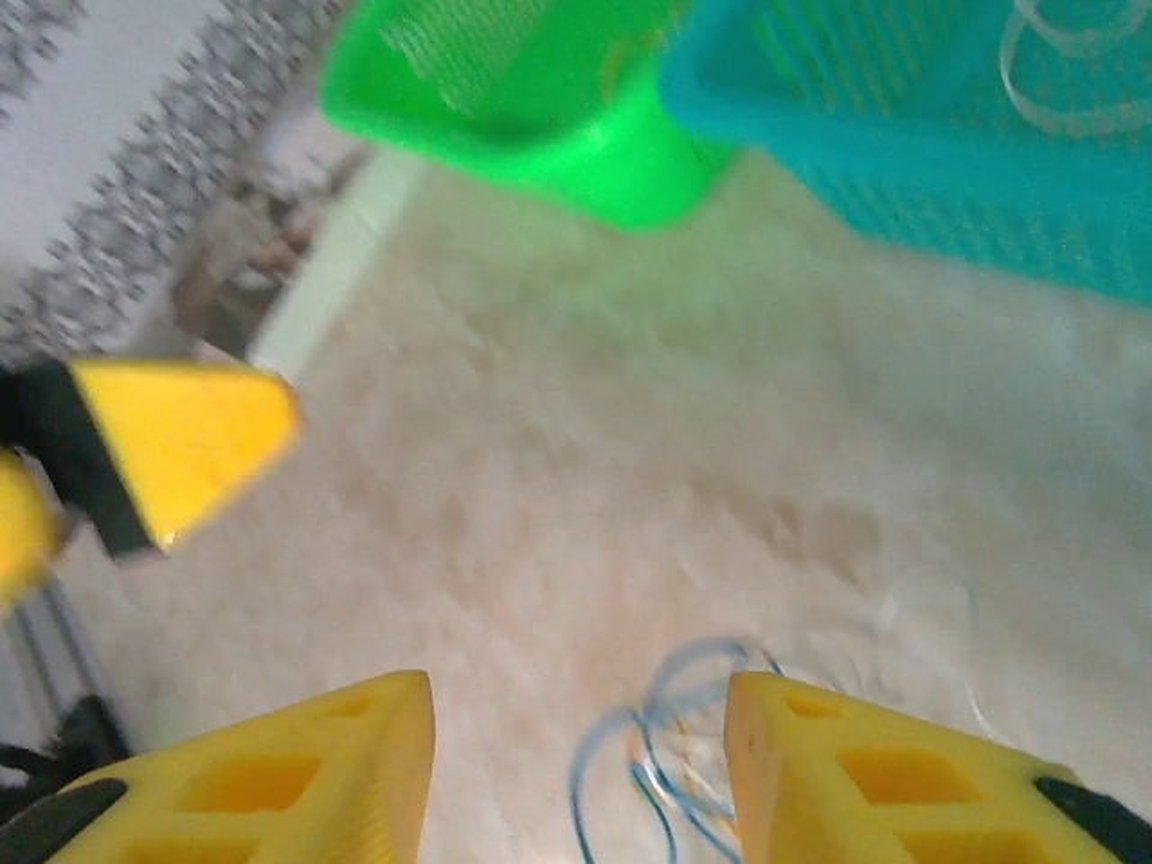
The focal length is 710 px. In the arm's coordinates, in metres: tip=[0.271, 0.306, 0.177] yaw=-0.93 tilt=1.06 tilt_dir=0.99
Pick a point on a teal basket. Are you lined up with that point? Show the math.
Teal basket: pixel (877, 98)
Going straight down, the gripper lands at: (858, 774)
Error right in the image ≈ 0.062 m
Error up in the image ≈ 0.240 m
Image right, in the arm's axes = (cos(yaw), sin(yaw)) = (cos(-0.93), sin(-0.93)) = (0.598, -0.802)
Image up, in the arm's axes = (-sin(yaw), cos(yaw)) = (0.802, 0.598)
Move = error right * image right + error up * image up = 0.062 * (0.598, -0.802) + 0.240 * (0.802, 0.598) = (0.230, 0.094) m
Target = tip + move = (0.271, 0.306) + (0.230, 0.094) = (0.501, 0.400) m
Distance to move = sqrt(0.230^2 + 0.094^2) = 0.248 m
Lined up (within 0.02 m)? 0.248 >= 0.02, so no
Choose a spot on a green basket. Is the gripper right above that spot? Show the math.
Green basket: pixel (533, 94)
Going straight down, the gripper lands at: (858, 774)
Error right in the image ≈ -0.118 m
Error up in the image ≈ 0.395 m
Image right, in the arm's axes = (cos(yaw), sin(yaw)) = (cos(-0.93), sin(-0.93)) = (0.598, -0.802)
Image up, in the arm's axes = (-sin(yaw), cos(yaw)) = (0.802, 0.598)
Move = error right * image right + error up * image up = -0.118 * (0.598, -0.802) + 0.395 * (0.802, 0.598) = (0.246, 0.331) m
Target = tip + move = (0.271, 0.306) + (0.246, 0.331) = (0.517, 0.637) m
Distance to move = sqrt(0.246^2 + 0.331^2) = 0.412 m
Lined up (within 0.02 m)? 0.412 >= 0.02, so no
